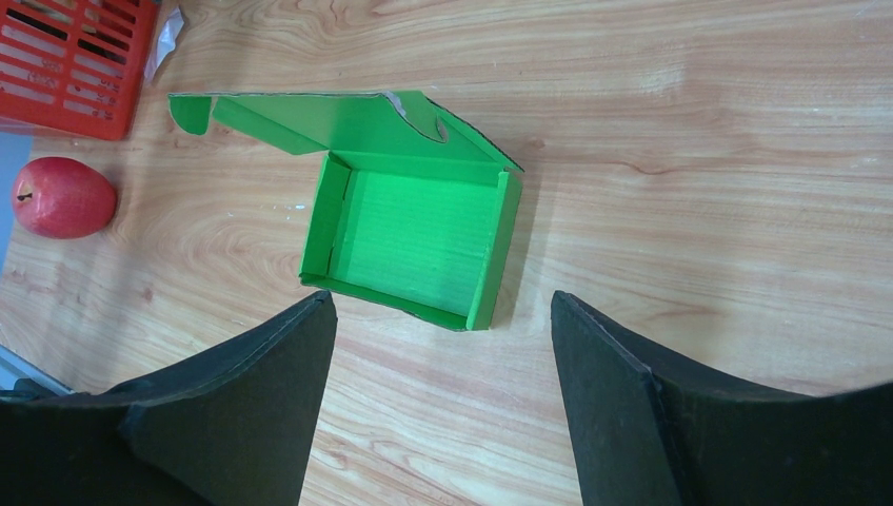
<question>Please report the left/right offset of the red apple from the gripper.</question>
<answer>left 34.3 centimetres</answer>
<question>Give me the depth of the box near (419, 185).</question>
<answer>roughly 27.5 centimetres</answer>
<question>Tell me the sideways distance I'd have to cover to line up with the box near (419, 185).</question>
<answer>left 0.8 centimetres</answer>
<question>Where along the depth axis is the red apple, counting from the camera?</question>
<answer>roughly 41.1 centimetres</answer>
